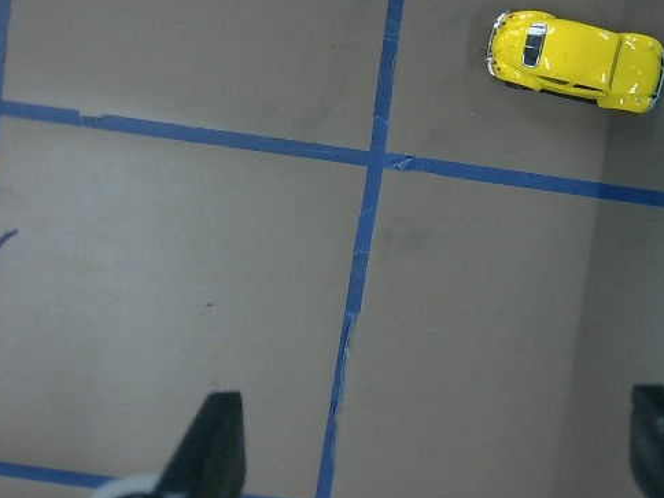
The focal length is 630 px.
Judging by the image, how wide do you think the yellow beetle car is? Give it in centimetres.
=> Something like 4.3 centimeters.
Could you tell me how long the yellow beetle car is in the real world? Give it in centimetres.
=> Around 11.1 centimeters long.
